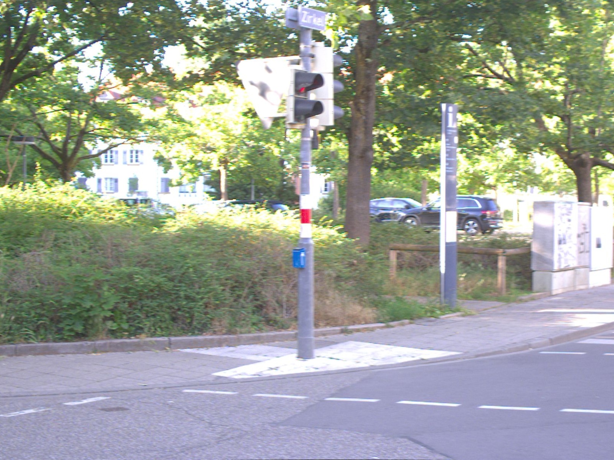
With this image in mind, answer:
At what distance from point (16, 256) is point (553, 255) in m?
8.82

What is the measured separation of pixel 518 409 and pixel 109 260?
18.5ft

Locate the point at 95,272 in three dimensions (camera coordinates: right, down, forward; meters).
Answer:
(-2.18, 0.43, 13.59)

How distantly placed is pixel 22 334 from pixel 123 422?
12.5ft

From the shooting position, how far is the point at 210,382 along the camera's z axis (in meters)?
11.9

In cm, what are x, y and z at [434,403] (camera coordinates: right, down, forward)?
(102, 138, 1050)

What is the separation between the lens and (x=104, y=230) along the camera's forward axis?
15538 millimetres

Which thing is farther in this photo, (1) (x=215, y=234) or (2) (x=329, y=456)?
(1) (x=215, y=234)

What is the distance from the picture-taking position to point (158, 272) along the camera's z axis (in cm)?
1388

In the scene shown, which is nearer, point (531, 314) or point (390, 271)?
point (531, 314)

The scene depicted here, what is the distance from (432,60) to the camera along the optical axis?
85.7 ft

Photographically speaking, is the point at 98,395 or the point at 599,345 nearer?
the point at 98,395

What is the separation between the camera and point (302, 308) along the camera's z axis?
1517cm

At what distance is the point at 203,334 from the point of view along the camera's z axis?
1401cm

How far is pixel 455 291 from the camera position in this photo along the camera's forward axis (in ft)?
58.1

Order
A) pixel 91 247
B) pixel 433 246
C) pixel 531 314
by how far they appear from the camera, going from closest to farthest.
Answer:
pixel 91 247 < pixel 531 314 < pixel 433 246

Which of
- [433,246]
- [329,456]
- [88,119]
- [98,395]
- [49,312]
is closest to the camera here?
[329,456]

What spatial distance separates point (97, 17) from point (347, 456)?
2000 centimetres

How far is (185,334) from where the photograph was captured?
1390 centimetres

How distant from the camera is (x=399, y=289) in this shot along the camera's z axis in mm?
20775

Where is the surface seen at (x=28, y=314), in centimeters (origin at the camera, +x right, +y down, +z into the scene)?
(-281, 85, 1333)

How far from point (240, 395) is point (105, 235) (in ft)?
18.5

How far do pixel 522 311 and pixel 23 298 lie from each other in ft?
26.1
